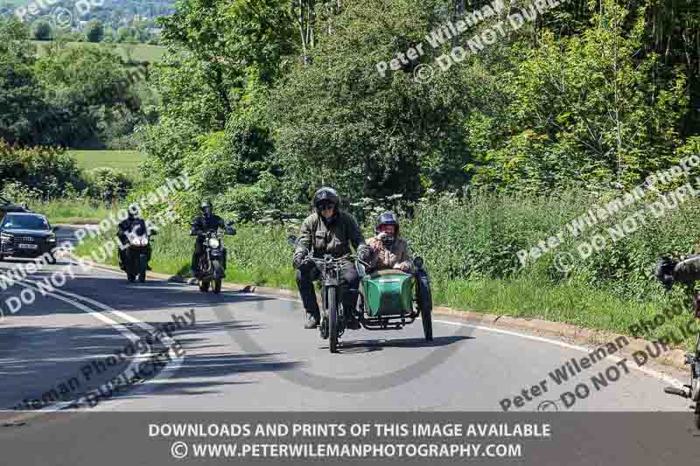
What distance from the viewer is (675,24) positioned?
42.8 m

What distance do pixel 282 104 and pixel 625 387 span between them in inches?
1057

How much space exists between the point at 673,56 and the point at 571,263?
27.2 meters

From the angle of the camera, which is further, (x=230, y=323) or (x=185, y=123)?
(x=185, y=123)

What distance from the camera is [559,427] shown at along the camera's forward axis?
897cm

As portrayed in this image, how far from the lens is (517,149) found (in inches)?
1522

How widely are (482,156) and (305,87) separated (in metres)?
7.99

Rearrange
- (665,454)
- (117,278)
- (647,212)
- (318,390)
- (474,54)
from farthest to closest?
(474,54)
(117,278)
(647,212)
(318,390)
(665,454)

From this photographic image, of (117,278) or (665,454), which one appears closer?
(665,454)

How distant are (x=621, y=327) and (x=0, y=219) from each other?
3304cm

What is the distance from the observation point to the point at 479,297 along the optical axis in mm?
19609

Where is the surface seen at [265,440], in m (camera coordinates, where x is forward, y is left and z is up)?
(8.48, 0.61, -1.50)

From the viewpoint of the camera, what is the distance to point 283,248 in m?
31.8

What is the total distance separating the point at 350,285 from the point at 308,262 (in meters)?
0.70

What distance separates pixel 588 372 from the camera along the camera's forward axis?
1198 centimetres

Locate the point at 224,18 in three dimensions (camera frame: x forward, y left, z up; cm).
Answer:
(5428, 580, 991)

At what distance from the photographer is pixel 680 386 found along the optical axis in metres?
11.0

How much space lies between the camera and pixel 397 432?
8711mm

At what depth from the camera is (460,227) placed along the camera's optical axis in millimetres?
23391

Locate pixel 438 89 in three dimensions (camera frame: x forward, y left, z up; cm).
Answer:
(3469, -262, 424)

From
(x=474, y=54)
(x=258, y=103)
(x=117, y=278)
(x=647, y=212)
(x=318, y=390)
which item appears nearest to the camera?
(x=318, y=390)

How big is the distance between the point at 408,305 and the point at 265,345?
2.03 m

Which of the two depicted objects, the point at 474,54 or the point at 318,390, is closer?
the point at 318,390
